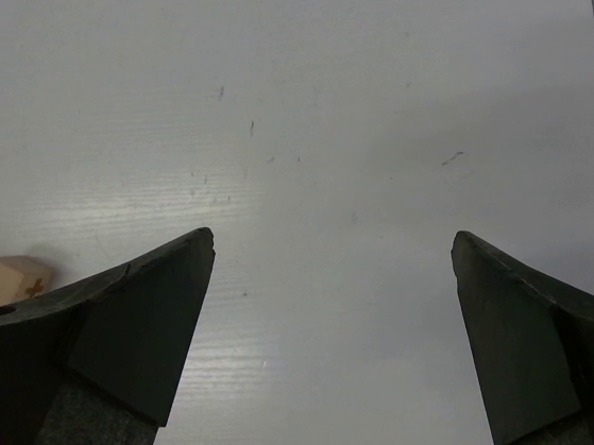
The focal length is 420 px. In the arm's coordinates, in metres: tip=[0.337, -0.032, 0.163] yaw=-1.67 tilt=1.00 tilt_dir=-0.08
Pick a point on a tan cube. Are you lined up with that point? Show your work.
Tan cube: at (24, 279)
Spot straight below the gripper: (349, 239)
Error right in the image ≈ -0.214 m
Error up in the image ≈ -0.027 m
Image right, in the arm's axes = (cos(yaw), sin(yaw)) = (cos(-1.67), sin(-1.67)) = (-0.099, -0.995)
Image up, in the arm's axes = (-sin(yaw), cos(yaw)) = (0.995, -0.099)
Move = error right × image right + error up × image up = -0.214 × (-0.099, -0.995) + (-0.027) × (0.995, -0.099) = (-0.006, 0.216) m
New position = tip + move = (0.337, -0.032) + (-0.006, 0.216) = (0.331, 0.184) m
Distance to move = √((-0.006)² + 0.216²) = 0.216 m
Lined up (within 0.02 m)? 0.216 ≥ 0.02, so no
